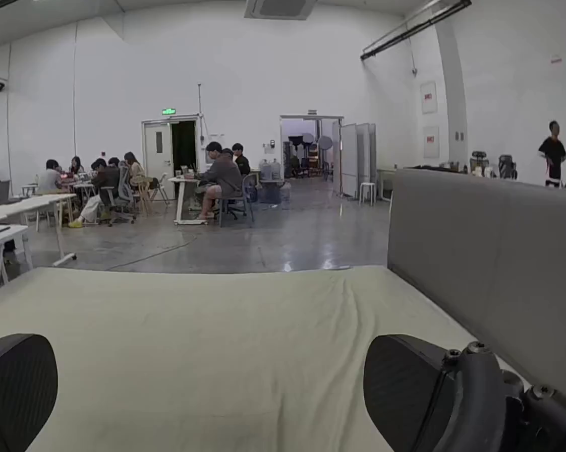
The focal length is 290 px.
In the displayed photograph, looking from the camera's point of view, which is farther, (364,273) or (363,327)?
(364,273)

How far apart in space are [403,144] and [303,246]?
584.7cm

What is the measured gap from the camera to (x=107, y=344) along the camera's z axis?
748mm

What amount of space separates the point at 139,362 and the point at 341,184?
7252 millimetres

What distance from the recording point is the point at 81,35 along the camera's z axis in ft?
16.888

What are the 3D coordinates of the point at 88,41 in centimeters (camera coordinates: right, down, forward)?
(-490.3, -495.2, 525.4)

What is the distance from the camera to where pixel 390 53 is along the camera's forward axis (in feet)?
23.203

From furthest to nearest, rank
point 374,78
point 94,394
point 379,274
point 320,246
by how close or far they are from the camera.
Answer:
1. point 374,78
2. point 320,246
3. point 379,274
4. point 94,394

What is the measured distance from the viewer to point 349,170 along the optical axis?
7002 mm

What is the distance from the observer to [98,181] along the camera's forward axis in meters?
4.000

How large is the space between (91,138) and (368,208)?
694.8 centimetres

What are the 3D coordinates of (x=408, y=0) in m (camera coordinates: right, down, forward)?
(3.856, -5.764, 5.779)

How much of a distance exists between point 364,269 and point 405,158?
24.226 feet

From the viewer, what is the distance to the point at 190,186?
4.723 meters

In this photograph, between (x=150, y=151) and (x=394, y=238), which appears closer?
(x=394, y=238)

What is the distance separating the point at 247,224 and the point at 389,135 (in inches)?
208.37

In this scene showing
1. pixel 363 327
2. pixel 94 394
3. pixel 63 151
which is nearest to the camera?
pixel 94 394

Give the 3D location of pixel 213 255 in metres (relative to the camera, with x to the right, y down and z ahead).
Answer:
(-0.765, 0.332, 3.111)

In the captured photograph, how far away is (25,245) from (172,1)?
7051 millimetres

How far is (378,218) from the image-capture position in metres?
5.053

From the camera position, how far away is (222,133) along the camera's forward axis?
21.972 feet

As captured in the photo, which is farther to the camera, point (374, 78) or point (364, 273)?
point (374, 78)

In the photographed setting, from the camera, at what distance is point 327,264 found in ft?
9.844
